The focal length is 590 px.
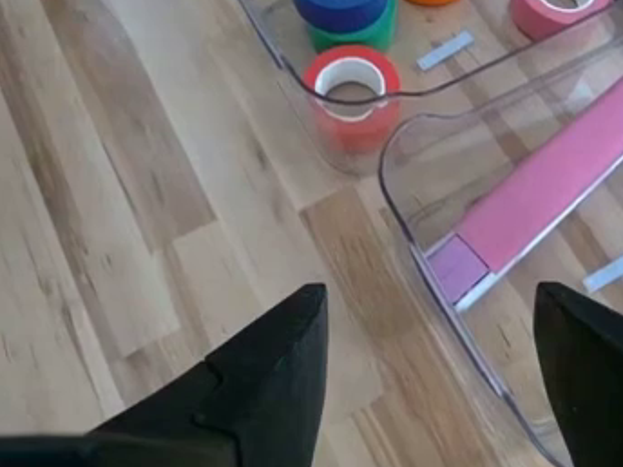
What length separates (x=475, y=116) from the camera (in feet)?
1.227

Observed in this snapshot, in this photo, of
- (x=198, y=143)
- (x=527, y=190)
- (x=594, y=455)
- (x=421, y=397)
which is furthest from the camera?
(x=198, y=143)

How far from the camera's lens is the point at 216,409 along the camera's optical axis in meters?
0.066

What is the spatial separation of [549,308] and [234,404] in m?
0.056

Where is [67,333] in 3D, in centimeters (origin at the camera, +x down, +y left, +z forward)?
(5.6, 13.5, 35.1)

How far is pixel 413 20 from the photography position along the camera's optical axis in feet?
1.313

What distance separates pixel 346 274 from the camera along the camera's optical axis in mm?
349

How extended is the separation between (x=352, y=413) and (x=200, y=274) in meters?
0.118

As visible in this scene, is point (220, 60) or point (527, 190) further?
point (220, 60)

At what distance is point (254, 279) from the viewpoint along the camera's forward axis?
0.352 m

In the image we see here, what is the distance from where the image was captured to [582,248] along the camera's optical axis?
1.116 ft

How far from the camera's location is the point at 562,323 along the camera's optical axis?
8.9 cm

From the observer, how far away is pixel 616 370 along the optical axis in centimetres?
7.4

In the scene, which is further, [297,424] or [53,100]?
[53,100]

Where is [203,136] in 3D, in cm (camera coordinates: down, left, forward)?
(-6.2, 6.7, 38.4)

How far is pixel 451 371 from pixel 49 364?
22.2cm

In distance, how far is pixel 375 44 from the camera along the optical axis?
1.249 ft

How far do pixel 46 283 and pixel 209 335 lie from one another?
0.101 metres

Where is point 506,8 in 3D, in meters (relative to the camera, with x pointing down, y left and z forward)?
(-0.160, -0.138, 0.398)

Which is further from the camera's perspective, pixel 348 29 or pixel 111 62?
pixel 111 62

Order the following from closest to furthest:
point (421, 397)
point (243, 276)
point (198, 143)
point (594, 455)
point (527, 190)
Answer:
point (594, 455) → point (527, 190) → point (421, 397) → point (243, 276) → point (198, 143)

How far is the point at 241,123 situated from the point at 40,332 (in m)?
0.168

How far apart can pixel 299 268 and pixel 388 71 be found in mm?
132
